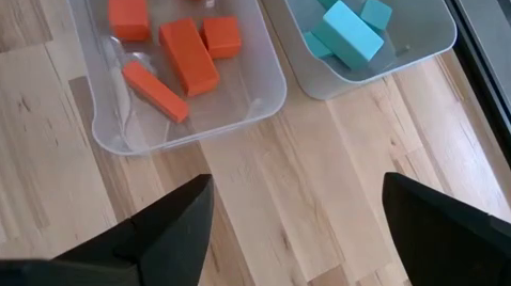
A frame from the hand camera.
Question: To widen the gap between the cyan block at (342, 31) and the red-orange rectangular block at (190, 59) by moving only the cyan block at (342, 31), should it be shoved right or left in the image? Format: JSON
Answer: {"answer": "right"}

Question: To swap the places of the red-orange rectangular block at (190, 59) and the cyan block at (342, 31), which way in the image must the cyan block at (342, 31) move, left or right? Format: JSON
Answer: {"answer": "left"}

